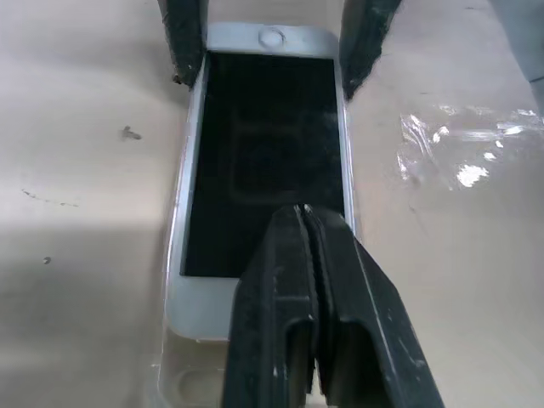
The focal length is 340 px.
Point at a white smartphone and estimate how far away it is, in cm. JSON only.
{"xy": [267, 144], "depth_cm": 11.4}
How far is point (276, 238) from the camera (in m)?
0.077
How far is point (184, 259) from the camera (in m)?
0.096
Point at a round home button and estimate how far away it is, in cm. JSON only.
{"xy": [270, 37], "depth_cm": 12.8}
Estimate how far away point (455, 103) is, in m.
0.146
